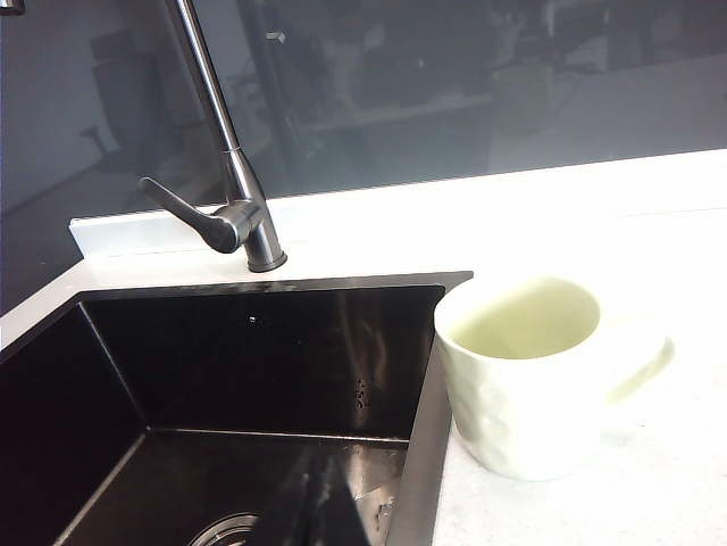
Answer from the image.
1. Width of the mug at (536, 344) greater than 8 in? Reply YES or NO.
NO
